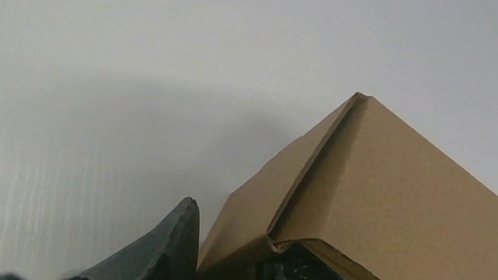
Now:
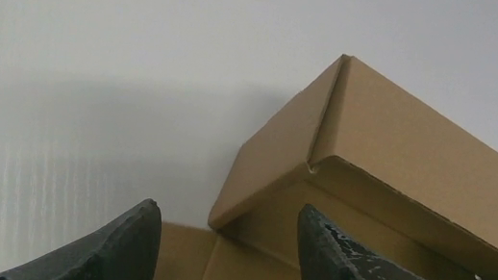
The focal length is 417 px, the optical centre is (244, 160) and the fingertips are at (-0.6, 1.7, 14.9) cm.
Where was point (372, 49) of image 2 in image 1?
[385, 74]
